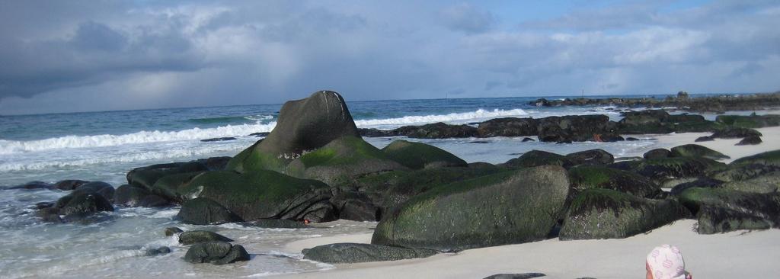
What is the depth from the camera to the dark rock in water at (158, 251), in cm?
777.3
